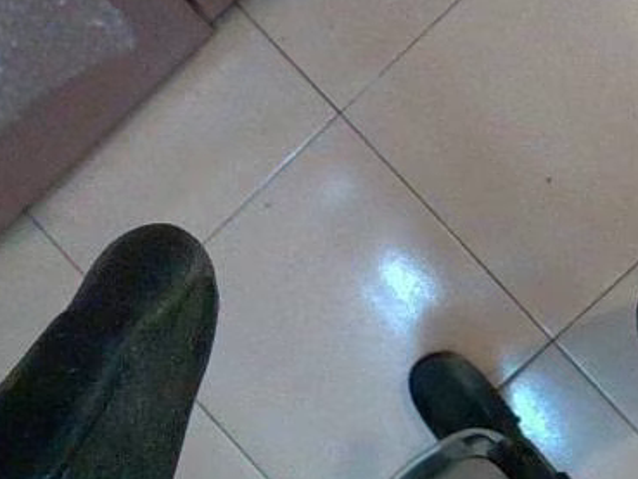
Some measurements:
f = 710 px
sensor-to-spot at (95, 369) distance (millimetres) = 70
3D distance between the spot at (173, 343) and the spot at (95, 369) (millimetres) = 17
farther from viewpoint the spot at (173, 343) vs the spot at (621, 23) = spot at (621, 23)
the spot at (452, 213) z-depth (millimetres) = 648
Euclidean distance the spot at (272, 44) to the spot at (621, 23) (millimetres) = 328
the spot at (272, 44) range from camera (millimetres) = 669
the spot at (305, 438) depth estimate (millimetres) = 678
